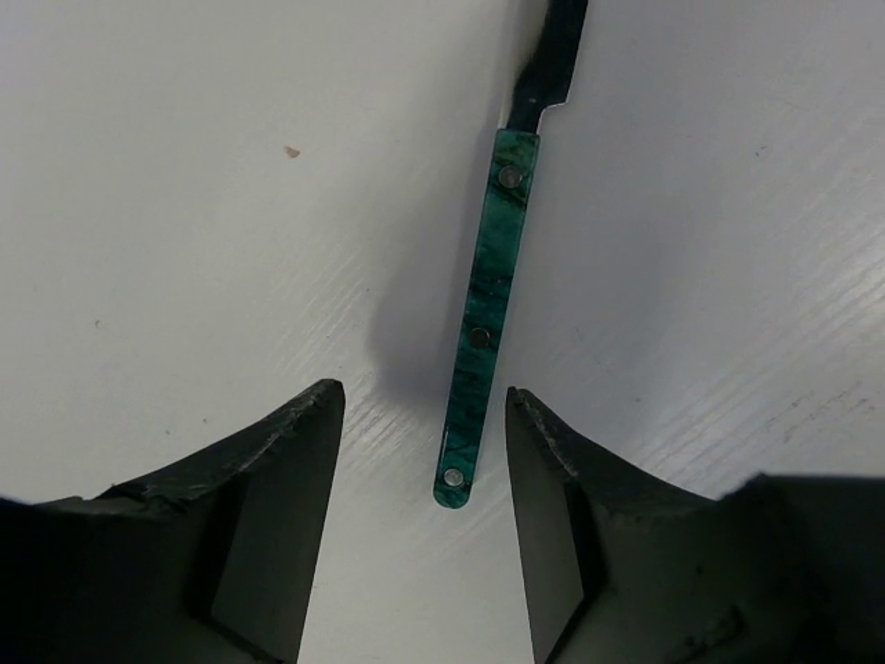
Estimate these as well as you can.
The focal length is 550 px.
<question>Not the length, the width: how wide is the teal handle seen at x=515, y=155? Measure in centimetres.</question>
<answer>1.2</answer>
